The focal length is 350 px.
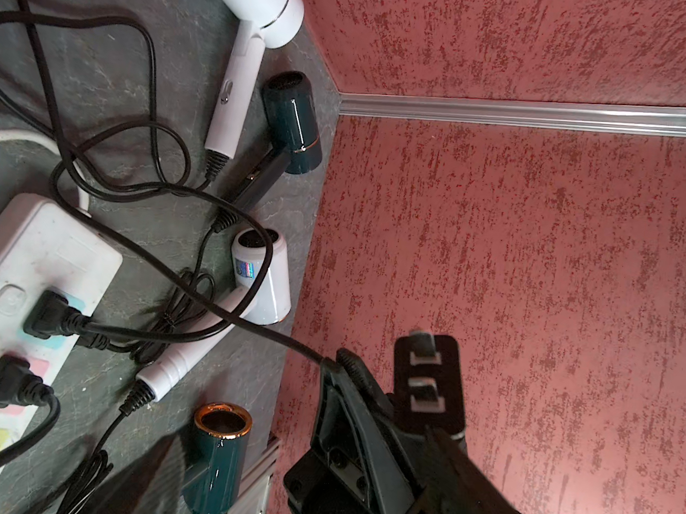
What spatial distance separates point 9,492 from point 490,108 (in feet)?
2.773

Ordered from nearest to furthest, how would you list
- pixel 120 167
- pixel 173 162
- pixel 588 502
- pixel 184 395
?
pixel 120 167 < pixel 173 162 < pixel 184 395 < pixel 588 502

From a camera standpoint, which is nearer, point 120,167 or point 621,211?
point 120,167

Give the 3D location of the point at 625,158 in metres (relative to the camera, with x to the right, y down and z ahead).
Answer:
(0.498, -0.165, 0.693)

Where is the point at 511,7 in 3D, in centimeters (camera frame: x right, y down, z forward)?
(21.6, -30.6, 48.6)

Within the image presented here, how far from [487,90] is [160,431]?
0.747 meters

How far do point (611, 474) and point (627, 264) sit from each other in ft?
1.092

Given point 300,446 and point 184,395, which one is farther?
point 300,446

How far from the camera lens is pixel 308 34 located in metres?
0.563

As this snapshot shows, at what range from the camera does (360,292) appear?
783mm

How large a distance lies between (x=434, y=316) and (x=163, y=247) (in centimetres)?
55.3

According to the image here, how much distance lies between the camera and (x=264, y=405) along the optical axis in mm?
676

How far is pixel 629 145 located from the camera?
2.273 feet

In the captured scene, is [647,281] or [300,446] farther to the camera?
[300,446]

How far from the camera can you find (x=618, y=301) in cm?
67.6

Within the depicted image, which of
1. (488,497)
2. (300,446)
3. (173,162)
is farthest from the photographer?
(300,446)

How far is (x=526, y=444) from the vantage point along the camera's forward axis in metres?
0.687

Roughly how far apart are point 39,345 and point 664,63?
793mm

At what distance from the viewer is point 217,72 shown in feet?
1.220

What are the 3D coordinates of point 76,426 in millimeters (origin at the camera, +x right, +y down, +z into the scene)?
(-233, 139, 287)

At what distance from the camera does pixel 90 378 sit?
291 mm

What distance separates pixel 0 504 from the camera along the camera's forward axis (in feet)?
0.773

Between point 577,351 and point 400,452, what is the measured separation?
2.040ft
